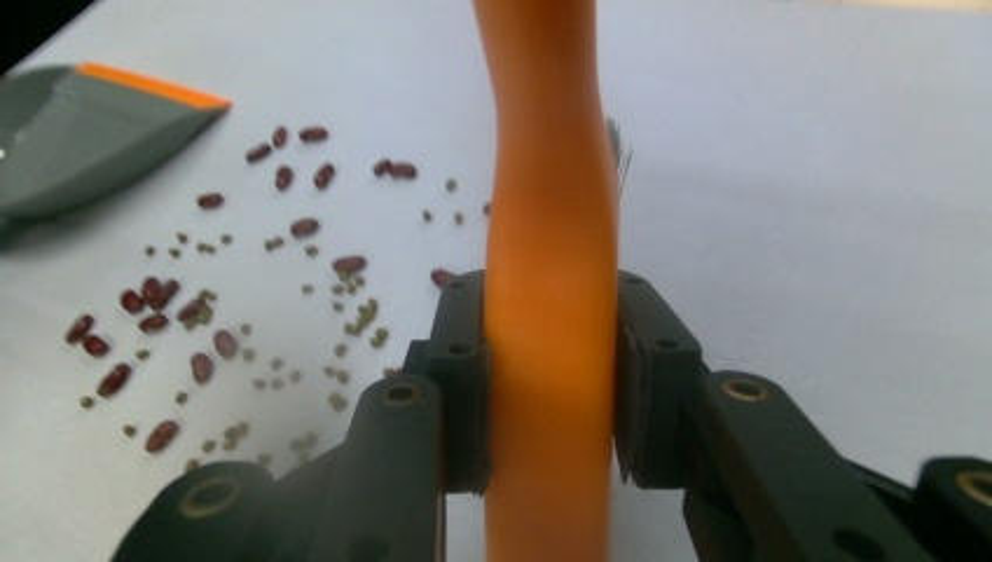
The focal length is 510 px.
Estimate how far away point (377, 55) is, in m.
0.332
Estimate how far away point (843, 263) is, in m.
0.197
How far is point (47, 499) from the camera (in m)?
0.216
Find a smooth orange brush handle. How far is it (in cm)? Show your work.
Position in the image: (553, 223)
Edge pixels: (486, 282), (617, 279)
Apparent span = √((617 - 486)² + (282 - 279)²) = 131 px
Physical span ≈ 2.2 cm
Distance = focal length × physical span / apparent span = 510 × 2.2 / 131 = 8.6 cm
